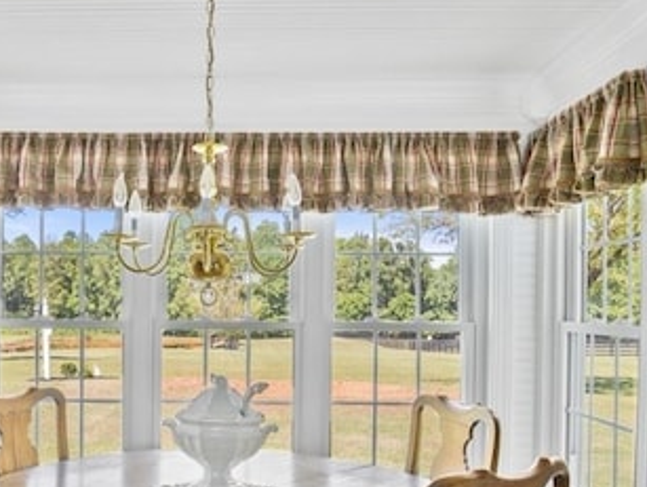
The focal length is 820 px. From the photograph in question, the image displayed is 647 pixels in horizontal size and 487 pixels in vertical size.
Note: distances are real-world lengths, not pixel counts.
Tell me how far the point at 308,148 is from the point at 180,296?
2.87 ft

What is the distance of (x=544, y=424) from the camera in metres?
3.51

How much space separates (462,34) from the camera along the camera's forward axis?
3.11 m

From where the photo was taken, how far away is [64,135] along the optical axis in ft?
11.6

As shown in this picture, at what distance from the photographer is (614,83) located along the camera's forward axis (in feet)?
9.42

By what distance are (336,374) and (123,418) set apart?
99 cm

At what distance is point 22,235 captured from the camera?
3684 mm

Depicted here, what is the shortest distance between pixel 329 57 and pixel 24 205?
145 cm

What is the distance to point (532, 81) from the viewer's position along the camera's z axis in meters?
3.61

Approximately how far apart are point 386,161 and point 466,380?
3.41ft

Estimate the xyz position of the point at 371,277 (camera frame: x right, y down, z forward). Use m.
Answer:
(0.21, 0.16, 3.79)

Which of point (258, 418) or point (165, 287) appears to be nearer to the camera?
point (258, 418)

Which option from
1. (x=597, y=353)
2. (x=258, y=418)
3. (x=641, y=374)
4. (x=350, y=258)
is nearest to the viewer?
(x=258, y=418)

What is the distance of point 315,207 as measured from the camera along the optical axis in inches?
140

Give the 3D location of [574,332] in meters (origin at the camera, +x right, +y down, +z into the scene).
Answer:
(0.98, 0.36, 3.36)

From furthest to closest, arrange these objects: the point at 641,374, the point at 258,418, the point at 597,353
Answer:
the point at 597,353 > the point at 641,374 > the point at 258,418

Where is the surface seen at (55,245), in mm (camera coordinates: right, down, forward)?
(-1238, 8, 3696)

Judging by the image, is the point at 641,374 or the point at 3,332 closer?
the point at 641,374

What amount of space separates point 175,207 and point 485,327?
4.84 ft

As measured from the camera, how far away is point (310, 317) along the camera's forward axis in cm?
371

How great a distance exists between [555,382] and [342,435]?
93 cm

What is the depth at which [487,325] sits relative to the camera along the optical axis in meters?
3.73
